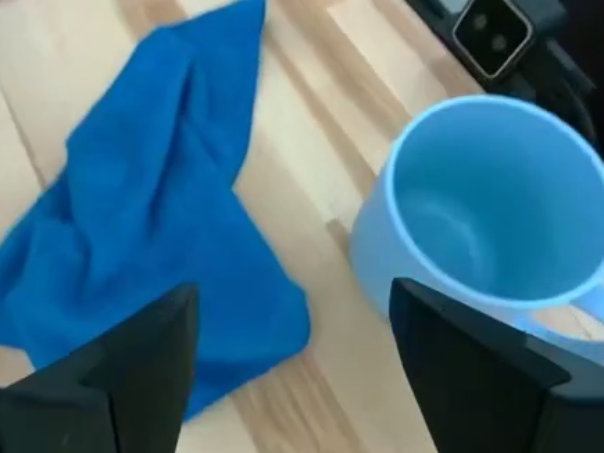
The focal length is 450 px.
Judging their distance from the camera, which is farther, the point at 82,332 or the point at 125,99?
the point at 125,99

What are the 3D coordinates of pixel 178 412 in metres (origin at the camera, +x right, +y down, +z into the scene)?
(-0.024, 0.036, 0.085)

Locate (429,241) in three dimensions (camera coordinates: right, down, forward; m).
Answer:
(0.070, 0.008, 0.259)

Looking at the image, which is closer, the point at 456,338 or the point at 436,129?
the point at 456,338

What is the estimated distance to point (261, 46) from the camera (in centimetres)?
30.0

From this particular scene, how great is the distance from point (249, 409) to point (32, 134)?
0.209 metres

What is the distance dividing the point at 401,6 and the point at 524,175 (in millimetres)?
175

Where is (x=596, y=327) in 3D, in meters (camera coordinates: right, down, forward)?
(0.155, 0.053, 0.256)

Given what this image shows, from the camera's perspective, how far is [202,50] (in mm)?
278

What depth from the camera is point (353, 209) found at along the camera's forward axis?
0.870ft

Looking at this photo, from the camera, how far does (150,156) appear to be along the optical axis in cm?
23.3

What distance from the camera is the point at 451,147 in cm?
21.8

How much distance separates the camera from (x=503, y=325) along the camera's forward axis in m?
0.083

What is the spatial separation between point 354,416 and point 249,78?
20.4cm

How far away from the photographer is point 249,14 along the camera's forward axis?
290 mm

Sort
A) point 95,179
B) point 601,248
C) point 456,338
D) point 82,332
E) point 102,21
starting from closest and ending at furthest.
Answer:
point 456,338 → point 601,248 → point 82,332 → point 95,179 → point 102,21

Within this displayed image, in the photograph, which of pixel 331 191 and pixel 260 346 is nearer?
pixel 260 346

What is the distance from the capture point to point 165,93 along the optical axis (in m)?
0.251

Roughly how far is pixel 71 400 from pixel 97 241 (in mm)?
183

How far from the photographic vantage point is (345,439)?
22.3cm

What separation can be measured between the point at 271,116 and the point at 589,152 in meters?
0.167

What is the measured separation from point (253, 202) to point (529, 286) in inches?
5.65

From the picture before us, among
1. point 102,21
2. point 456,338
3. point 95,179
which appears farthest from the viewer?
point 102,21
